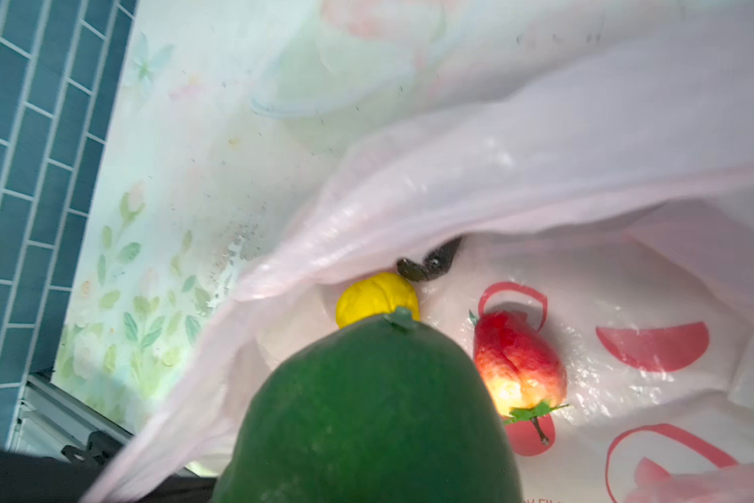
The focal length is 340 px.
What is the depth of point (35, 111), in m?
0.51
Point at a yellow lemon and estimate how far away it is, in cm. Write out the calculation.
Position in the image: (383, 293)
Opposite edges: (337, 303), (416, 294)
Size in pixels = sqrt((416 - 337)^2 + (303 - 294)^2) = 80 px
True size ≈ 6.3 cm
Distance from the camera = focal length * true size / size in pixels = 340 * 6.3 / 80 = 26.8 cm
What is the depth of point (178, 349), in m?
0.43
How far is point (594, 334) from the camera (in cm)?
24.9
